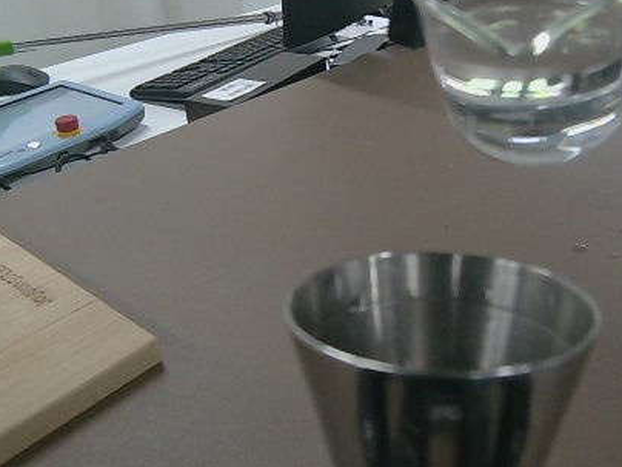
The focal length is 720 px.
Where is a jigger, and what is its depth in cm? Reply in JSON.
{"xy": [444, 359], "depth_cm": 13.8}
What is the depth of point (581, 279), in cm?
47.2
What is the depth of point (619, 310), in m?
0.442
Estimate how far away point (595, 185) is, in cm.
59.0
